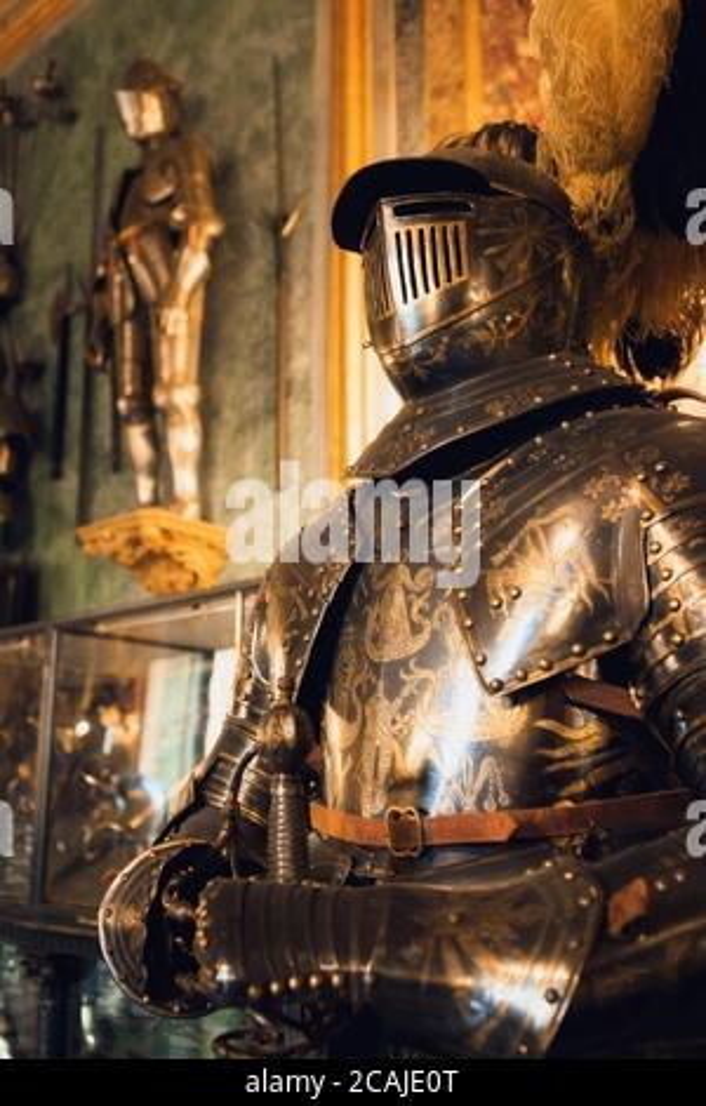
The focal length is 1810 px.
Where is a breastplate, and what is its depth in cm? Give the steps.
Position in the image: (450, 716)
Opposite edges: (332, 657), (648, 787)
Span in pixels = √((648 - 332)² + (787 - 657)²) = 342 px
True span ≈ 44.6 cm
Depth = focal length × true span / span in pixels = 1810 × 44.6 / 342 = 236.0 cm
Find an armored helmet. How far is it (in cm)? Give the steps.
Position in the image: (464, 257)
Opposite edges: (445, 142), (483, 368)
Span in pixels = √((483 - 445)² + (368 - 142)²) = 229 px
True span ≈ 32.6 cm
Depth = focal length × true span / span in pixels = 1810 × 32.6 / 229 = 257.7 cm
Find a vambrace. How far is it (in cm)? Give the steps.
Position in the image: (410, 954)
Opposite edges: (194, 944), (584, 958)
Span in pixels = √((584 - 194)² + (958 - 944)²) = 390 px
True span ≈ 43.4 cm
Depth = focal length × true span / span in pixels = 1810 × 43.4 / 390 = 201.4 cm
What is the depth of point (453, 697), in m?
2.35
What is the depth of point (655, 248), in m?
2.84
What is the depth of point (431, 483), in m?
2.57
